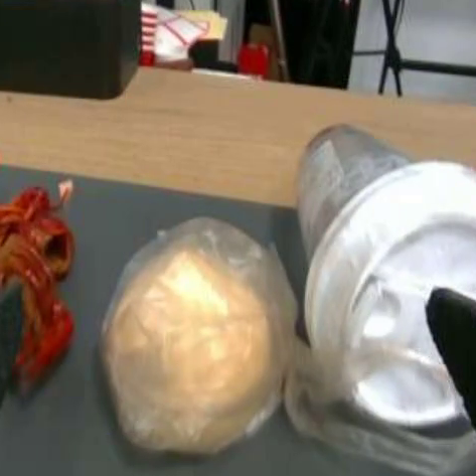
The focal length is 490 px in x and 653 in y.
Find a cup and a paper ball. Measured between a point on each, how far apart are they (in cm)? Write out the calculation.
Cup: at (403, 267), depth ≈ 18.3 cm
Paper ball: at (196, 335), depth ≈ 20.1 cm
Gap across the image ≈ 8.0 cm
Depth gap = 20.1 − 18.3 = 1.8 cm
Straight-line distance = √(gap across the image² + depth gap²) = √(8.0² + 1.8²) = 8.2 cm
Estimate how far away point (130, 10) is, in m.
0.519
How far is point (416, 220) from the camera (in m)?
0.179
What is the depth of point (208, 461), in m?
0.208
